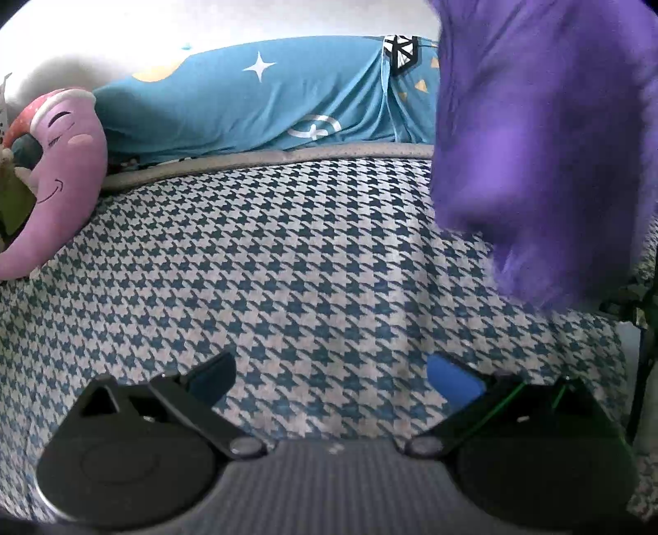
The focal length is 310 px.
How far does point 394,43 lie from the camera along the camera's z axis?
0.335 metres

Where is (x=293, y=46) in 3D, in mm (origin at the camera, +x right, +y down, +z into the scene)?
(-60, -341, 340)

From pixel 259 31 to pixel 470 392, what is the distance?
55.2cm

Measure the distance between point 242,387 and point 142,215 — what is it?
0.922 feet

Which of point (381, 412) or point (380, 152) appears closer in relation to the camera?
point (381, 412)

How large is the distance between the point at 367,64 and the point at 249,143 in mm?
207

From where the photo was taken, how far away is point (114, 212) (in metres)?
0.328

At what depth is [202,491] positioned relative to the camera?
1.69 inches

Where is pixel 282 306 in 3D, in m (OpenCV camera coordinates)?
(-0.045, 0.019, 0.258)

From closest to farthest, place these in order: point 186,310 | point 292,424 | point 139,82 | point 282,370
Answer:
point 292,424 < point 282,370 < point 186,310 < point 139,82

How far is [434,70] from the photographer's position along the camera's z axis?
1.139ft

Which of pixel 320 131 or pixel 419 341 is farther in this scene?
pixel 320 131

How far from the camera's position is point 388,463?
0.179ft

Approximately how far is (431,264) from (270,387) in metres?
0.181

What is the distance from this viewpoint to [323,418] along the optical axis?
19.6 centimetres

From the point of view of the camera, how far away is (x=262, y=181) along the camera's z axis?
0.368 m

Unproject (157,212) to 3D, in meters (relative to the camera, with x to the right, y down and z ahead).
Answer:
(-0.231, -0.093, 0.342)

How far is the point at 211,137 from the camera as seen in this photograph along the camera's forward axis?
0.402 m

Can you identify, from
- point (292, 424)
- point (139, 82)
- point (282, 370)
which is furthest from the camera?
point (139, 82)

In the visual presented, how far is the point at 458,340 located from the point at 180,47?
60.5 cm

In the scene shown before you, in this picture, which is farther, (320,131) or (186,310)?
(320,131)

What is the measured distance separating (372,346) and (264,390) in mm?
90

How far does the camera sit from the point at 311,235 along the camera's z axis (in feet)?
1.006
